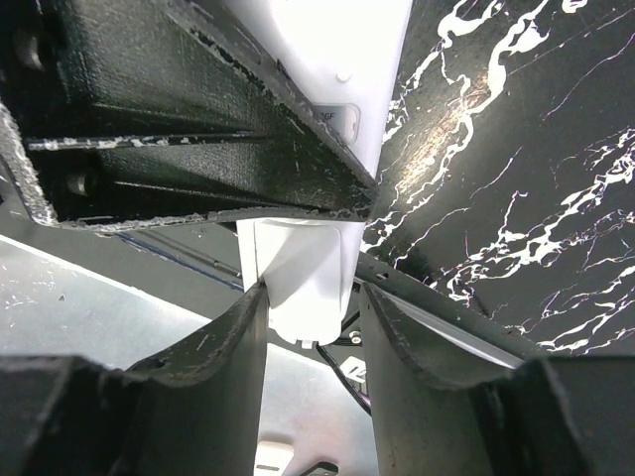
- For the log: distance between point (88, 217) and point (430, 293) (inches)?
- 13.7 inches
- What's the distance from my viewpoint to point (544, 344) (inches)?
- 17.2 inches
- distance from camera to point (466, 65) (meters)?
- 0.256 meters
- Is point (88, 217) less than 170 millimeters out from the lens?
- yep
